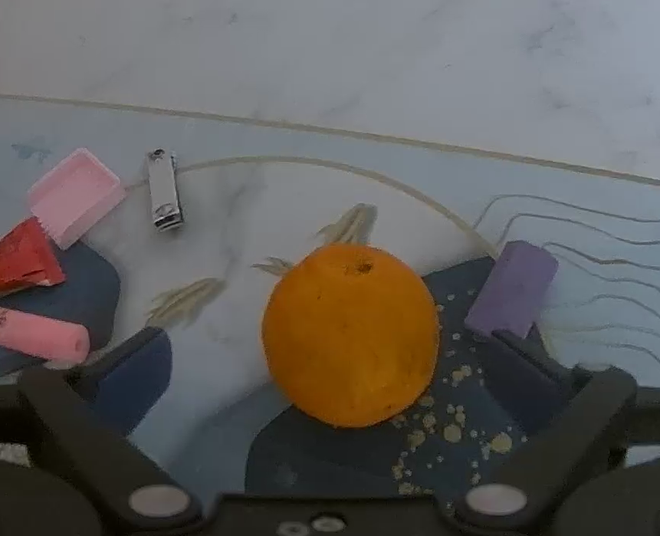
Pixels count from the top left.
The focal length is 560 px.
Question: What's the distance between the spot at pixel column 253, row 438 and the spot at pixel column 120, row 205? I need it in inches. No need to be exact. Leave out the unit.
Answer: 5

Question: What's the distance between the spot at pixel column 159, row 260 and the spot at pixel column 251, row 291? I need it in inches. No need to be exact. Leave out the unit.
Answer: 2

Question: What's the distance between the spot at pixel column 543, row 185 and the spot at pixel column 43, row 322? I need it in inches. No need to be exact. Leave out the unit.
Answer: 8

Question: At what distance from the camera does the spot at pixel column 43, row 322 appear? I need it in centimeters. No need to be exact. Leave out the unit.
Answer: 21

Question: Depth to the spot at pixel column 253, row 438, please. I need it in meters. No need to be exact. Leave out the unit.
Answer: 0.19

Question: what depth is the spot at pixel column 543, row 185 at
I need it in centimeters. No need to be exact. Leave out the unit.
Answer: 23

